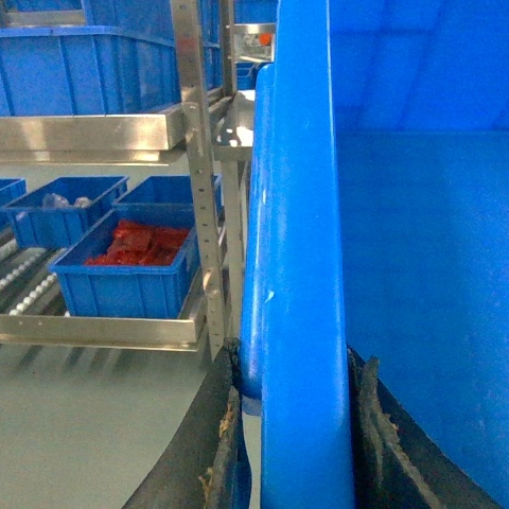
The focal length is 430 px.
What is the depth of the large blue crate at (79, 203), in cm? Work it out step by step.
True size ~ 48.4 cm
Edges: (16, 236), (127, 180)
Size in the image = sqrt((127 - 16)**2 + (236 - 180)**2) = 124 px
Distance from the camera = focal length * true size / size in the image = 430 * 48.4 / 124 = 167.8 cm
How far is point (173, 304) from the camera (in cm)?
113.0
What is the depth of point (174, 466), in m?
0.06
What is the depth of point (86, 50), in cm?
79.2
